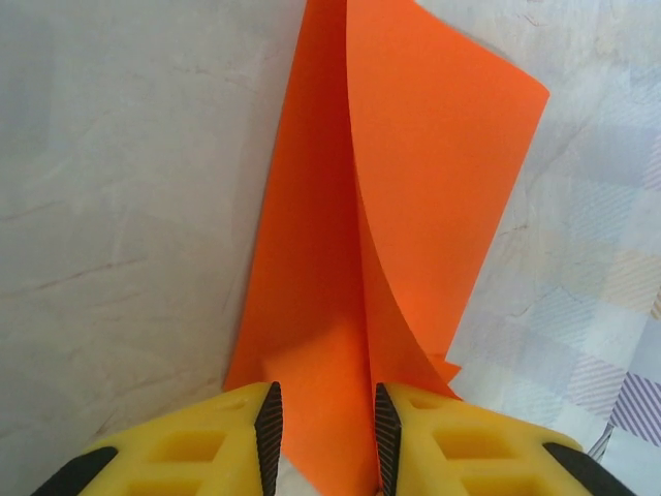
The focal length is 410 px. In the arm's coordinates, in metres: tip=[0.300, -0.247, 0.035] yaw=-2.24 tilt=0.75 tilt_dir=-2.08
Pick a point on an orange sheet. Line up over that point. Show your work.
Orange sheet: at (407, 124)
Where the gripper would land: (291, 375)
Offset right in the image ≈ 0.040 m
Offset up in the image ≈ 0.059 m
Image right, in the arm's axes = (cos(yaw), sin(yaw)) = (cos(-2.24), sin(-2.24)) = (-0.620, -0.784)
Image up, in the arm's axes = (-sin(yaw), cos(yaw)) = (0.784, -0.620)
Move = offset right · image right + offset up · image up = 0.040 · (-0.620, -0.784) + 0.059 · (0.784, -0.620) = (0.021, -0.068) m
Goal = tip + move = (0.300, -0.247) + (0.021, -0.068) = (0.321, -0.315) m
Length of the move = √(0.021² + (-0.068)²) = 0.071 m
Lined up to begin with (within 0.02 m)? 0.071 ≥ 0.02, so no
